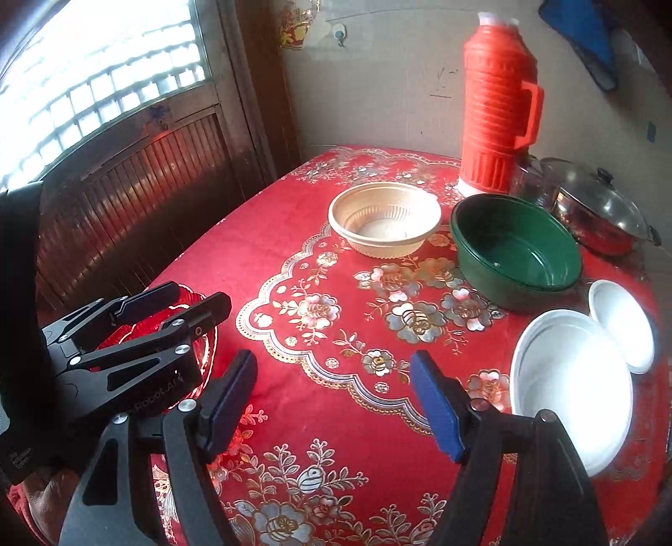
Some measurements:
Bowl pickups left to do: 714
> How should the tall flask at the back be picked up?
By its side handle, keeping it upright.
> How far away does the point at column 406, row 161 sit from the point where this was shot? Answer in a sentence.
Measured from the camera, the point at column 406, row 161 is 0.533 m away.
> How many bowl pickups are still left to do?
714 pickups
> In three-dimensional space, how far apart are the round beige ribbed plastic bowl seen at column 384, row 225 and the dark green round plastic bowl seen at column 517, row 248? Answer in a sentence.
The vector from the round beige ribbed plastic bowl seen at column 384, row 225 to the dark green round plastic bowl seen at column 517, row 248 has a length of 0.201 m.
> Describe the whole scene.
A table covered with a red flowered cloth holds beige, green and white bowls, along with a red flask and a metal pot with a lid. Black gripper parts reach in from the bottom and left. A barred window lets in bright light on the left.
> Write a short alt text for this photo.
Black gripper parts in front of bowls, a flask and a pot on a patterned tablecloth.
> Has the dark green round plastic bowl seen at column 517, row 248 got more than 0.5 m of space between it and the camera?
No.
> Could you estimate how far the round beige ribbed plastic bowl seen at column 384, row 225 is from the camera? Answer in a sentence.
The image puts the round beige ribbed plastic bowl seen at column 384, row 225 at a depth of 0.368 m.
